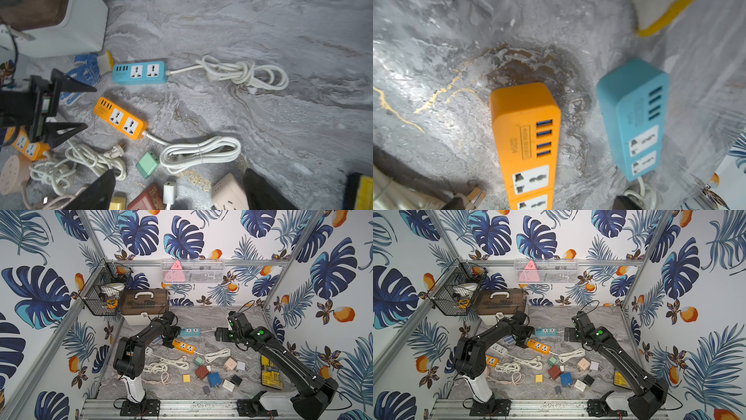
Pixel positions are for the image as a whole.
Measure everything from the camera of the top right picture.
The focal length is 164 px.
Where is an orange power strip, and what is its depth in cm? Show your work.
Position in the image: (526, 149)
Opposite edges: (498, 157), (557, 148)
Apparent size = sqrt((557 - 498)^2 + (157 - 148)^2) = 60 px
Real size: about 4.7 cm
Distance from the camera = focal length * real size / apparent size = 164 * 4.7 / 60 = 12.8 cm
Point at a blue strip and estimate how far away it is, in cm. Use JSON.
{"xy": [637, 119], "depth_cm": 15.0}
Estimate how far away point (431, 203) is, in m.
0.156
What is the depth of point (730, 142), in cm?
35.5
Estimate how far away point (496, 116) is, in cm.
10.3
